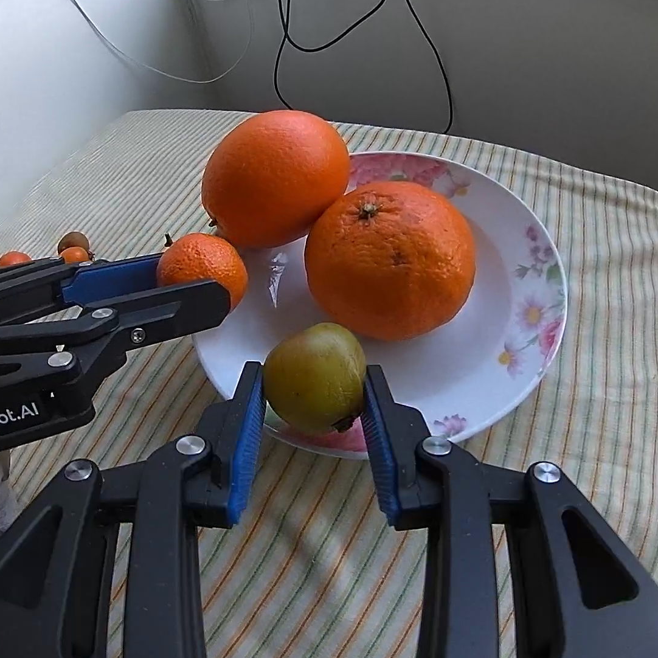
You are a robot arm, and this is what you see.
Question: How far is the plate located at (536, 334) located from the green-yellow plum located at (315, 377)?
Answer: 9.5 cm

Question: How wide does the green-yellow plum measure?
Answer: 3.0 cm

Question: Compute the depth of the green-yellow plum in camera coordinates.
Answer: 10.0 cm

